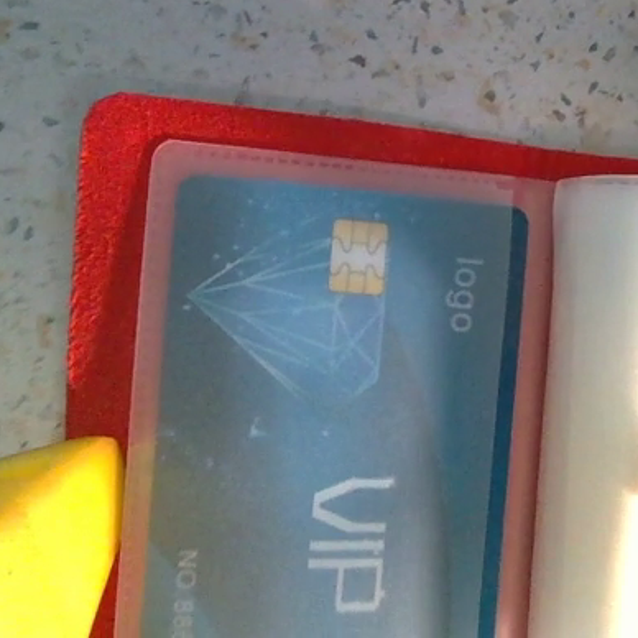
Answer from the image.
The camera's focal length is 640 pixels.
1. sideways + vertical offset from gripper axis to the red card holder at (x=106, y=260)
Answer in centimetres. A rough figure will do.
To line the gripper up with the red card holder at (x=106, y=260) in its own frame, it should move 4 cm to the left and 3 cm up.
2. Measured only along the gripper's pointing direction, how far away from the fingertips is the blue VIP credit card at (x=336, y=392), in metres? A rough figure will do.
Along where the gripper points, the separation between its tips and the blue VIP credit card at (x=336, y=392) is 0.01 m.
